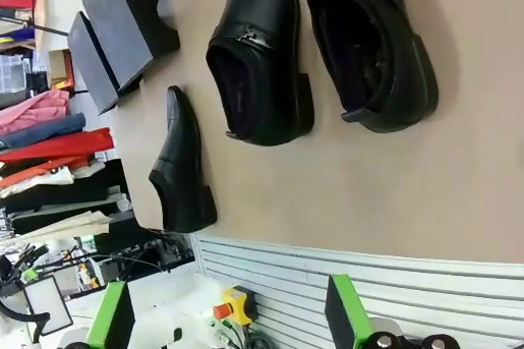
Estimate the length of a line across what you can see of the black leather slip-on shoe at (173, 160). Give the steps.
True span ≈ 8.5 cm
Edges: (155, 165), (201, 155)
Span in pixels = √((201 − 155)² + (165 − 155)²) = 47 px
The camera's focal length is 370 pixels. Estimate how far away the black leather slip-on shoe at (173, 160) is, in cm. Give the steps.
Depth = focal length × true span ÷ span in pixels = 370 × 8.5 ÷ 47 = 66.9 cm
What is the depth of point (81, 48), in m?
0.87
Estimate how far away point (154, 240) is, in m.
3.60
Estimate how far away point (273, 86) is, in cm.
38.3
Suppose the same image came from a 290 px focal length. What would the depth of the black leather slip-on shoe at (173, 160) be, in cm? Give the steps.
Depth = focal length × true span ÷ span in pixels = 290 × 8.5 ÷ 47 = 52.4 cm
